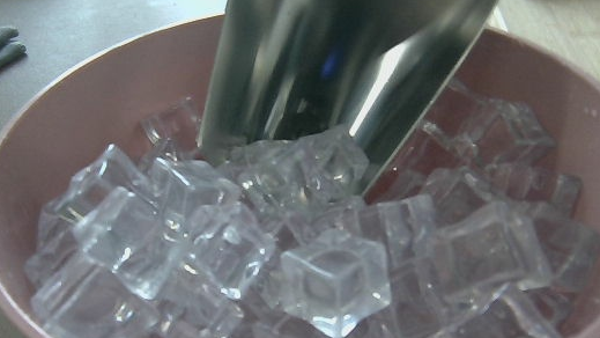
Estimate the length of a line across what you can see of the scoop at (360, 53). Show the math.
Actual size ≈ 9.0 cm
Edges: (220, 35), (458, 66)
Apparent size = sqrt((458 - 220)^2 + (66 - 35)^2) = 240 px
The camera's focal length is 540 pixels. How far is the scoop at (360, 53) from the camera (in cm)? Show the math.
Distance from the camera = focal length * actual size / apparent size = 540 * 9.0 / 240 = 20.2 cm
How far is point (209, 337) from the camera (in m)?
0.151
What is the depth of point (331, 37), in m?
0.187
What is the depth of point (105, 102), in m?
0.220
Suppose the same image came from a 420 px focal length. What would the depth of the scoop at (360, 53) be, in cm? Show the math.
Distance from the camera = focal length * actual size / apparent size = 420 * 9.0 / 240 = 15.8 cm
